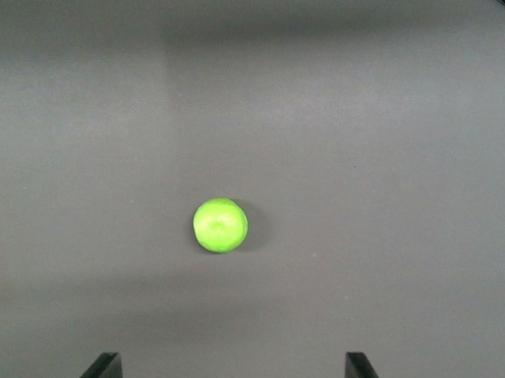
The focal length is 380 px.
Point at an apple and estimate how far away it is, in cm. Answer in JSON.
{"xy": [220, 226], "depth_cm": 52.0}
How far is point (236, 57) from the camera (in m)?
0.541
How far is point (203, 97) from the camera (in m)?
0.551
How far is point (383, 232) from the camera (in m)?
0.585
